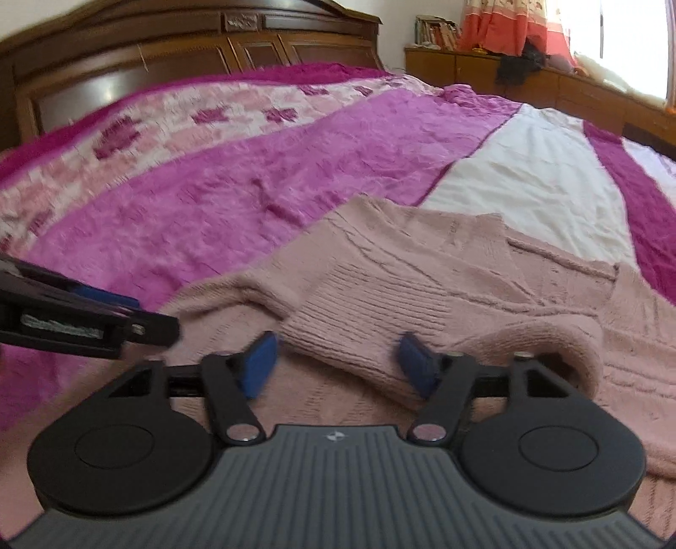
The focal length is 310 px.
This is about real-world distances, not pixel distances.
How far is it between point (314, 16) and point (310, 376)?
65.57 inches

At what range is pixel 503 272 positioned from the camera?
0.24m

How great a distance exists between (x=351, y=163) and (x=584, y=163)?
51.6 cm

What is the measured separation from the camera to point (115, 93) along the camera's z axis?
640 mm

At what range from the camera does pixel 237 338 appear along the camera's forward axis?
0.18m

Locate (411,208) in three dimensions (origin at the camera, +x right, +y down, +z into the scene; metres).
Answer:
(0.080, -0.060, 0.331)

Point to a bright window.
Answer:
[650, 42]

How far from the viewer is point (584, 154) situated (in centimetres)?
55.1

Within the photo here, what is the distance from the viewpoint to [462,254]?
268mm

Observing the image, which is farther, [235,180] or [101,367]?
[235,180]

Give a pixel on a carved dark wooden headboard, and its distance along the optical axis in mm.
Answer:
[168,55], 739 mm

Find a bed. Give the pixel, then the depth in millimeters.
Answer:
(381, 139), 552 millimeters

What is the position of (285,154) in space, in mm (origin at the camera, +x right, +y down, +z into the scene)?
(-84, -180, 493)

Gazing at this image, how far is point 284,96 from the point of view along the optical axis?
769 mm

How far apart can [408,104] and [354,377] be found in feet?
2.95

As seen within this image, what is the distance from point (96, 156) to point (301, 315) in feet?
2.01

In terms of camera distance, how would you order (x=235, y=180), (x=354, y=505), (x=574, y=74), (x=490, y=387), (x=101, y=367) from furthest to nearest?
(x=574, y=74) → (x=235, y=180) → (x=101, y=367) → (x=490, y=387) → (x=354, y=505)

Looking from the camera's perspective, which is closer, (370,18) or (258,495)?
(258,495)

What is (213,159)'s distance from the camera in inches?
19.63

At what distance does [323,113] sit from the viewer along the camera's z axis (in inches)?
29.29

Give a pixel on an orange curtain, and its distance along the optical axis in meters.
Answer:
(497, 25), 1.577 meters
